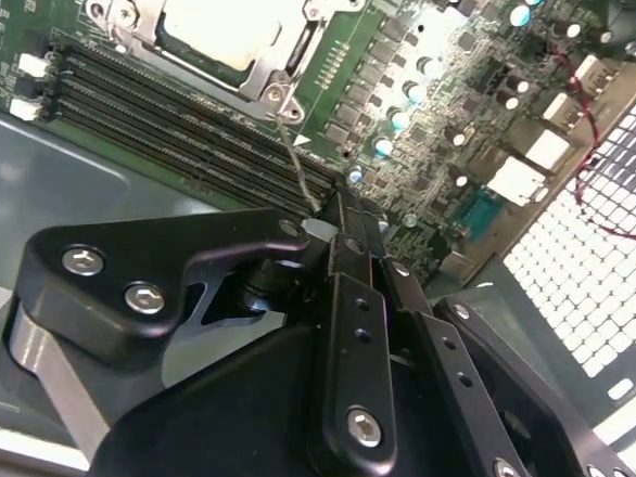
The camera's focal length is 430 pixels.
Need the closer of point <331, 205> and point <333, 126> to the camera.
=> Point <331, 205>.
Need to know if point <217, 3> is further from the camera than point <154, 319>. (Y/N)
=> Y.
